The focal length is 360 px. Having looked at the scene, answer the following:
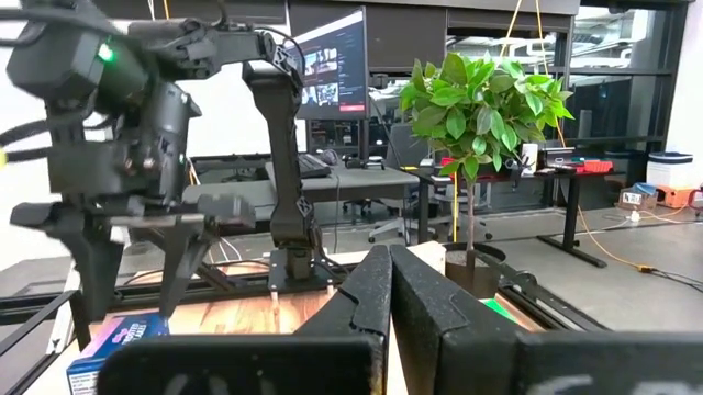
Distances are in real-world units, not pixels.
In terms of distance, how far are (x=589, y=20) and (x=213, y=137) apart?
445.4 cm

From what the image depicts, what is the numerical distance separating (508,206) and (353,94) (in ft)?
12.77

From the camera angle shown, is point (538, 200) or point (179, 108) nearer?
point (179, 108)

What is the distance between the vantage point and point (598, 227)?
3.85m

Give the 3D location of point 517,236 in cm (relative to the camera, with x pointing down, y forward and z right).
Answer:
(39.7, 366.7, 163.4)

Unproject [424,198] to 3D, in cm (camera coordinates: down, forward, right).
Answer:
(0.1, 277.2, 50.7)

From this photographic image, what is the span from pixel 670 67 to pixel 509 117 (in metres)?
5.65

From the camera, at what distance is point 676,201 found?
441.6 cm

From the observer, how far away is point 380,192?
1155 mm

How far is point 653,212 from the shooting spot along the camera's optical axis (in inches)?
171.10

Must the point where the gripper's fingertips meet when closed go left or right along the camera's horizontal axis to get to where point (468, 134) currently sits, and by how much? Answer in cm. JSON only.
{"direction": "right", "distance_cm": 13.9}

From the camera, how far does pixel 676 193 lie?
4404 millimetres

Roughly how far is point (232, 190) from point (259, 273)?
27.11 inches

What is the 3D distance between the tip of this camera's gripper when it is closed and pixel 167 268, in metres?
0.25

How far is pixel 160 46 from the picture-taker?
1.035ft

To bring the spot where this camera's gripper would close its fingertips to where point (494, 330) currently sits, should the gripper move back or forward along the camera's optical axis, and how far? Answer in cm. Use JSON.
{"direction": "back", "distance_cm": 5.2}

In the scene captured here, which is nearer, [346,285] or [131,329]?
[346,285]

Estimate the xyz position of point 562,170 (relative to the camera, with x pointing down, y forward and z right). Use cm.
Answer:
(-21.4, 278.2, 159.6)

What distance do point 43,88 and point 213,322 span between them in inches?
18.30

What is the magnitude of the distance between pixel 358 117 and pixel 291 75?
60.0 centimetres

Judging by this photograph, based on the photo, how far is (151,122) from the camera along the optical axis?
0.996 feet

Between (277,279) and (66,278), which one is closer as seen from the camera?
(277,279)

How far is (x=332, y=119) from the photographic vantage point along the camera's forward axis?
1.26m

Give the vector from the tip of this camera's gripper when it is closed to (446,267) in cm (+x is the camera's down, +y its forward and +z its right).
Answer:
(9.7, 48.5, 13.5)

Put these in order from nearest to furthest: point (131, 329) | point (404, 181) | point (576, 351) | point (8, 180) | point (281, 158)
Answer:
point (576, 351) < point (131, 329) < point (281, 158) < point (404, 181) < point (8, 180)

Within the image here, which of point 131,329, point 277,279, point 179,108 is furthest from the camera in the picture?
point 277,279

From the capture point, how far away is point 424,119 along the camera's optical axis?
0.50m
